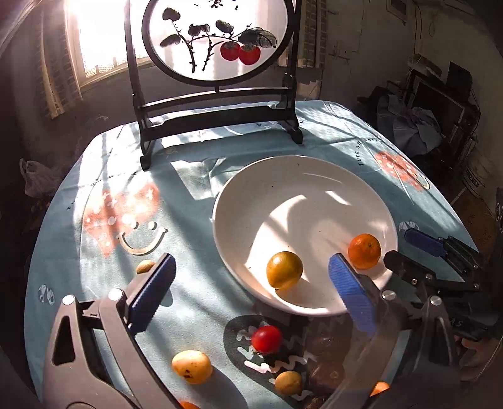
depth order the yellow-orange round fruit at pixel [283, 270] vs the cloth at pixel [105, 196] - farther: the cloth
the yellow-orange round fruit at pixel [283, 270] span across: 1.5 inches
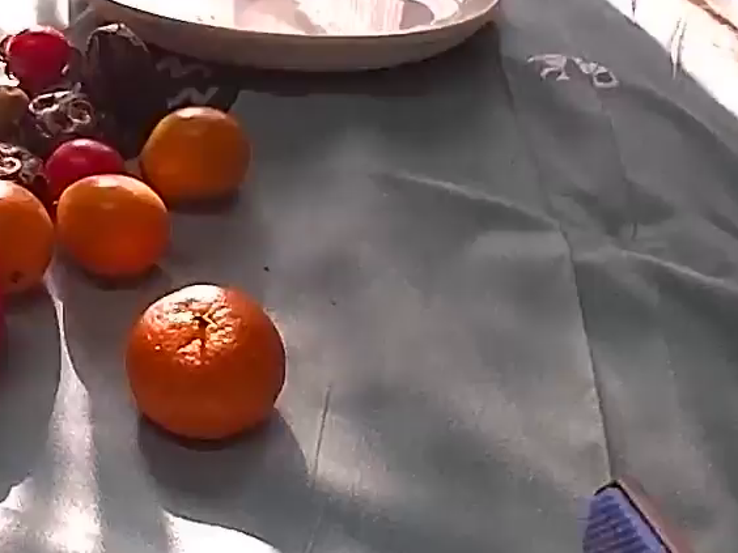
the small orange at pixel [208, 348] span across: 1.8 inches
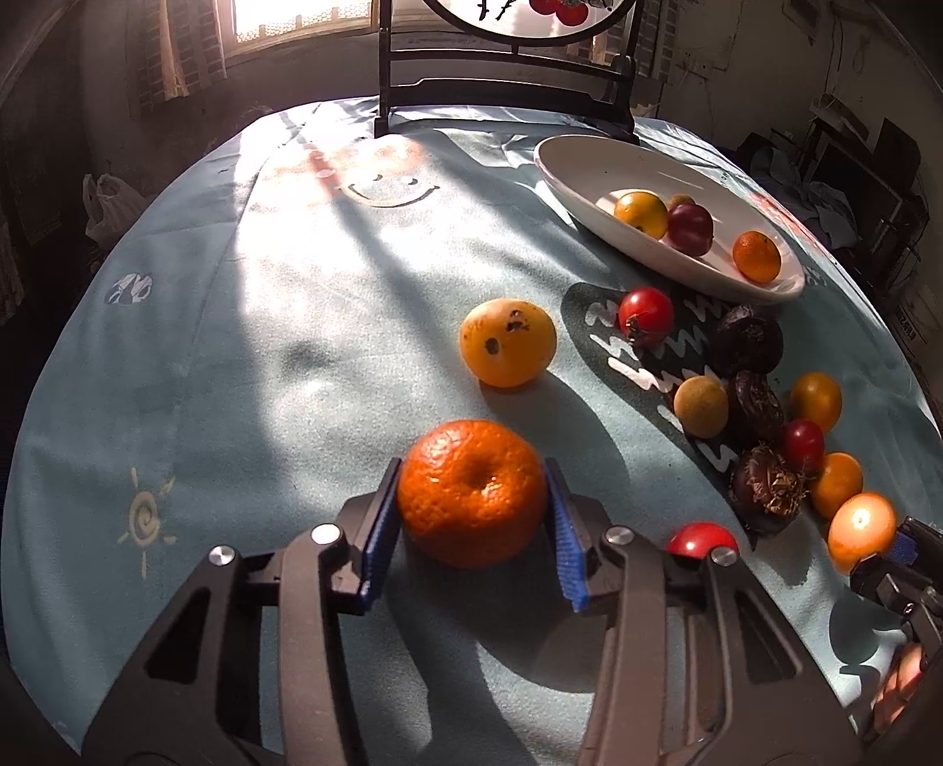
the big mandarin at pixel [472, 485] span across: 1.7 inches
